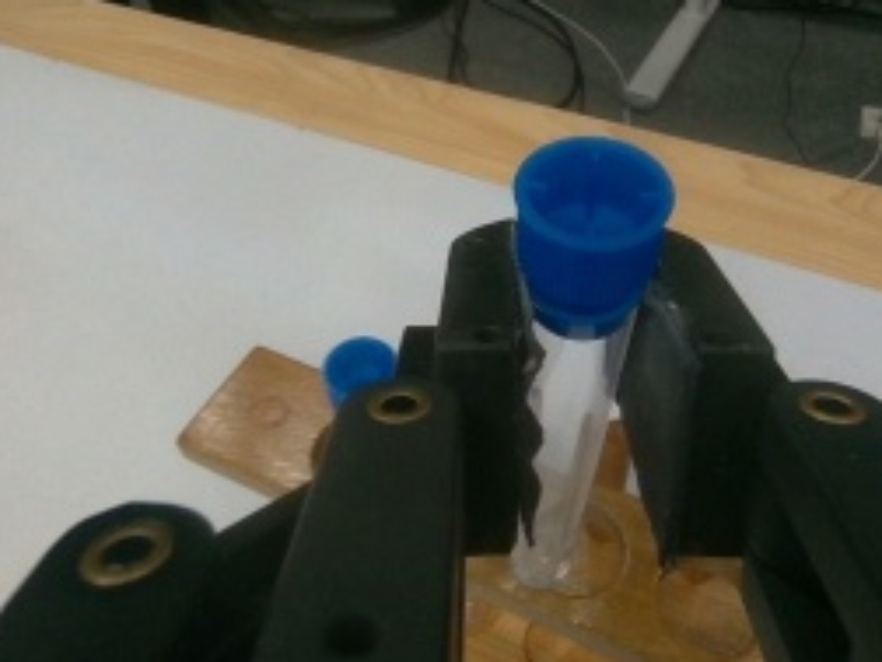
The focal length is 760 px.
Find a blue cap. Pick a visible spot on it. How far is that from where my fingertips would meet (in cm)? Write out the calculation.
Where the fingertips would meet: at (555, 292), depth ≈ 11.2 cm
Blue cap: at (593, 187), depth ≈ 7.9 cm
Ahead = object depth − fingertip depth = 7.9 − 11.2 = -3.3 cm
Right of the fingertips ≈ 0.1 cm
Down from the fingertips ≈ -1.3 cm
Distance = √(ahead² + right² + down²) = √((-3.3)² + 0.1² + (-1.3)²) = 3.5 cm
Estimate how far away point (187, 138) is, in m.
0.432
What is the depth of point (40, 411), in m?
0.307
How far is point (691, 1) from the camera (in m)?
1.643
